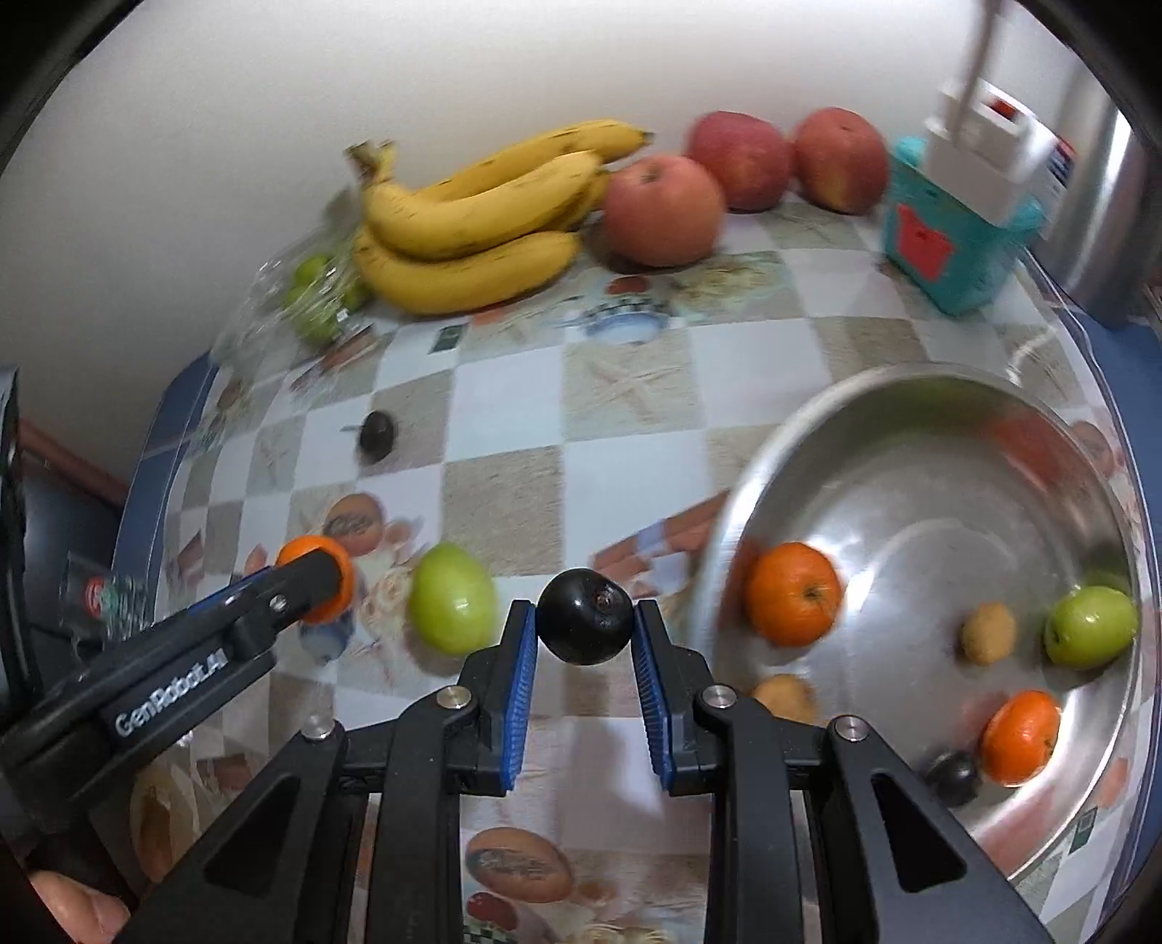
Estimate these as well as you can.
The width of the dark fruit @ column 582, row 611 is 2.6 centimeters.
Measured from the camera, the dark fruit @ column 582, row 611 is 11.0 centimeters away.
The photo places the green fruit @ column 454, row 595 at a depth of 16.5 centimeters.
